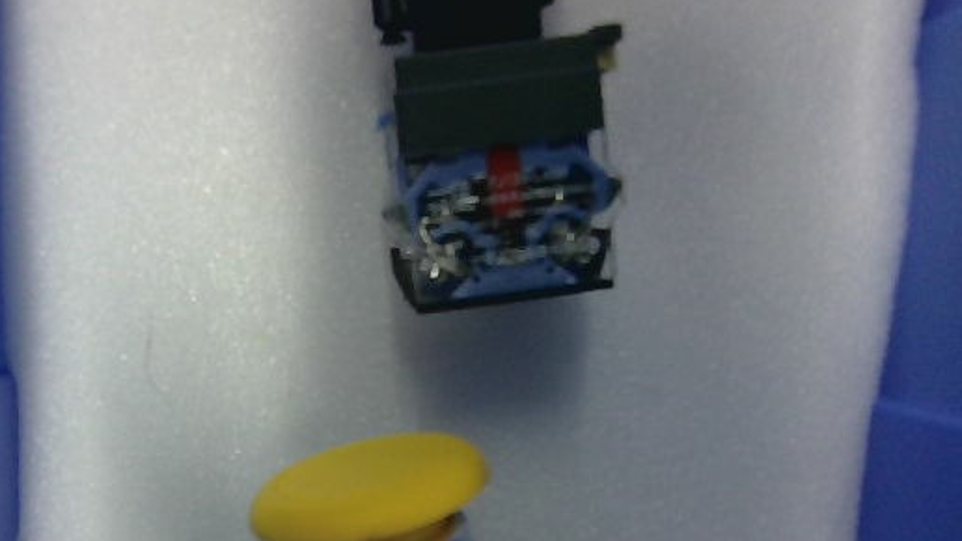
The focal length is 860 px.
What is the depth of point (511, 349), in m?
0.169
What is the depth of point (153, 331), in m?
0.166
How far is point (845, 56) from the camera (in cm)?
16.3
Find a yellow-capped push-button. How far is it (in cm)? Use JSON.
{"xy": [375, 489], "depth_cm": 14.0}
